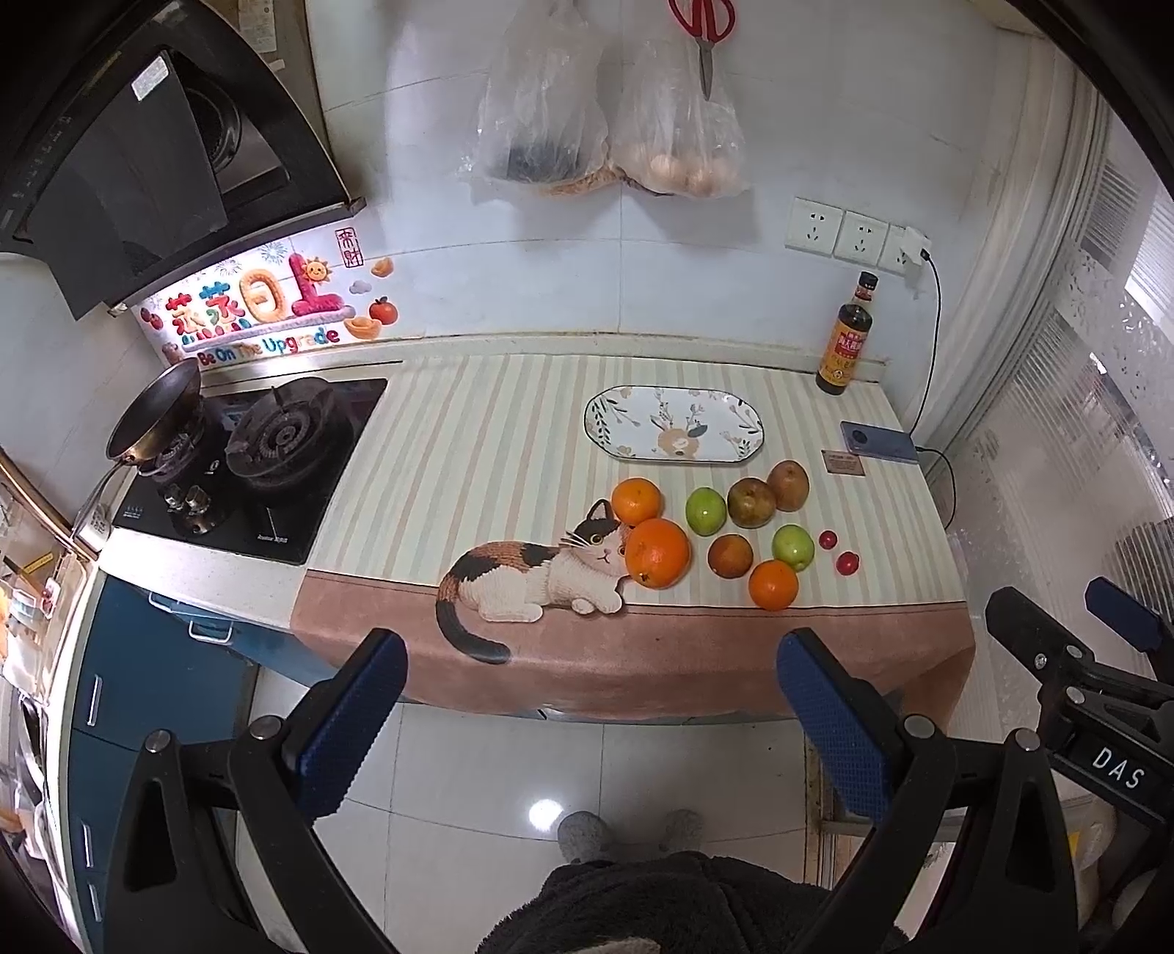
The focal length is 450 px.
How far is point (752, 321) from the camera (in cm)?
72.4
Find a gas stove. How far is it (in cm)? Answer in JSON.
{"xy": [246, 478], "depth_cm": 60.0}
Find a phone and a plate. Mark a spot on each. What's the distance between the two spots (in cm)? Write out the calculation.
Phone: at (870, 442), depth ~ 66.8 cm
Plate: at (637, 422), depth ~ 69.2 cm
Difference across the image ~ 41.2 cm
Depth difference = 69.2 - 66.8 = 2.4 cm
Total distance = sqrt(difference across the image**2 + depth difference**2) = sqrt(41.2**2 + 2.4**2) = 41.3 cm
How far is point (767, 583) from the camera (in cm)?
49.8
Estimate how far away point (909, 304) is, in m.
0.623
